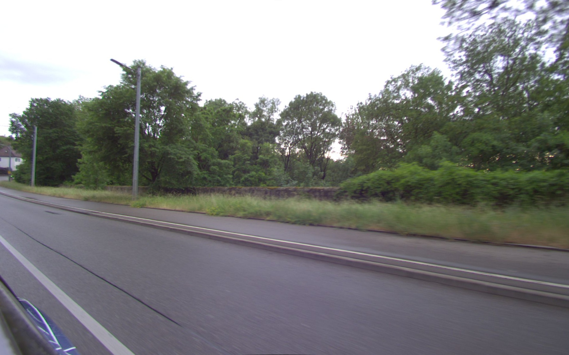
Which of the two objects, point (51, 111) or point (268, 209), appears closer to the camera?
point (268, 209)

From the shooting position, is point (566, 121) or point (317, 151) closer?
point (566, 121)

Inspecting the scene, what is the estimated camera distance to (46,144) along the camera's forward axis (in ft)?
161

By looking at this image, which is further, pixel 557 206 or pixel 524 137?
pixel 524 137

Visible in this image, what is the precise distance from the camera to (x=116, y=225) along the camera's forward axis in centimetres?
1036

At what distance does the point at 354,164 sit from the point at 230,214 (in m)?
18.7

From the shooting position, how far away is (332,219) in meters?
8.84

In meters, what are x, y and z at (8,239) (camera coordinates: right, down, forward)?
(-7.22, 1.64, 7.85)

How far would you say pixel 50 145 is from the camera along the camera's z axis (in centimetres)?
4782

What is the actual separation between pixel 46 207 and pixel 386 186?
21053 millimetres

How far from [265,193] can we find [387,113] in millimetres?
17754

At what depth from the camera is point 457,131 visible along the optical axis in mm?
22165

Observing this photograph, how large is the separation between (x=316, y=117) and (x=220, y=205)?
37.9 metres

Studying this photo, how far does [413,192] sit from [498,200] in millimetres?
2765

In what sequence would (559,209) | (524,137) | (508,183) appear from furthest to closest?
(524,137), (508,183), (559,209)

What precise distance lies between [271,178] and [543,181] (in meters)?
13.3

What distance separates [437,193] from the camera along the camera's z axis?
36.5 feet

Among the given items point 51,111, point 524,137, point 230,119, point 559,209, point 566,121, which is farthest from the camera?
point 51,111

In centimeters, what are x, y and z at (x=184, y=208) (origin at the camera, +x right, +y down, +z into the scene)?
(-468, 151, 1443)

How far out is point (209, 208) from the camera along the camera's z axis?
1278cm

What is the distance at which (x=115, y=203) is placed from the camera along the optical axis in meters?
19.4

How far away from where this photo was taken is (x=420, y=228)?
724 centimetres

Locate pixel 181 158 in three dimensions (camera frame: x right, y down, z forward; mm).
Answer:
(-6664, -1219, 20027)
